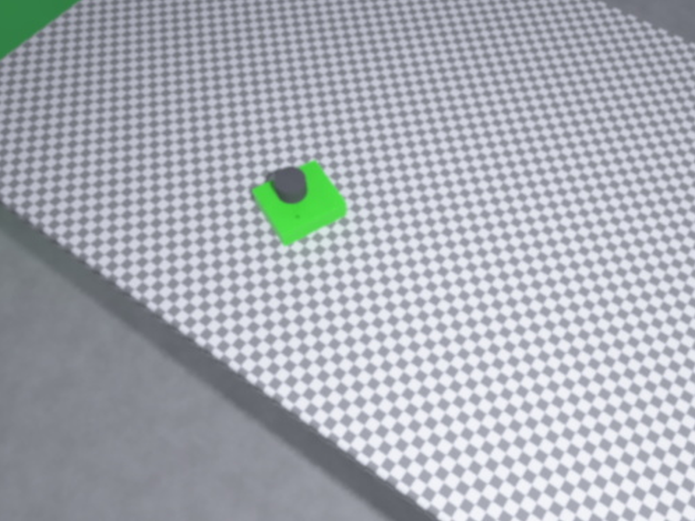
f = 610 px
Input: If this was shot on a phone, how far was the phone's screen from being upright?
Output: 61°
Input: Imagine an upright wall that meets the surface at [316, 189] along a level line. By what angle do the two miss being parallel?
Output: 90°
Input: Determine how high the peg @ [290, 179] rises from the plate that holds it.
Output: 0.7 inches
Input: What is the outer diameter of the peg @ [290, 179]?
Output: 1.2 inches
